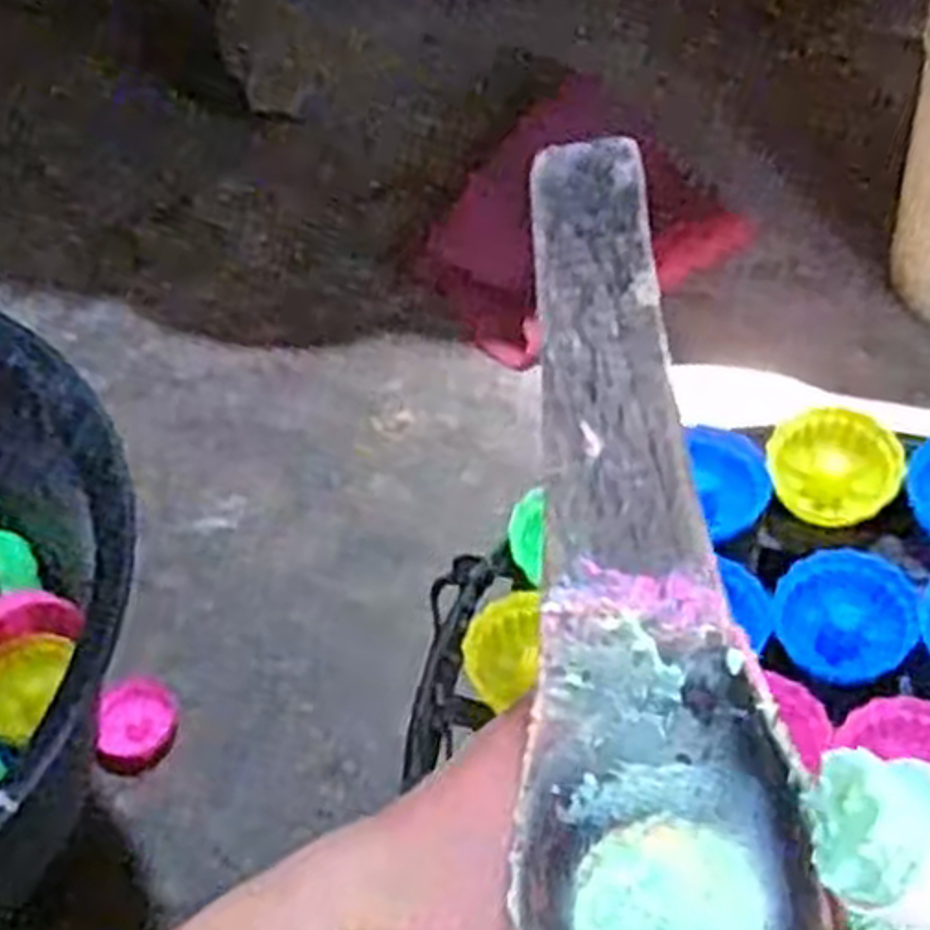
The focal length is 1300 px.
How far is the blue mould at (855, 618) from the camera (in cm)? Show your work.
Edge pixels: (772, 618), (920, 618)
Actual span ≈ 6.5 cm
Apparent span = 920 − 772 = 148 px
Depth = focal length × actual span ÷ apparent span = 1300 × 6.5 ÷ 148 = 57.1 cm
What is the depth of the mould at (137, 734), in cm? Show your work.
Edge pixels: (135, 678), (135, 777)
Actual span ≈ 7.3 cm
Apparent span = 777 − 678 = 99 px
Depth = focal length × actual span ÷ apparent span = 1300 × 7.3 ÷ 99 = 95.9 cm
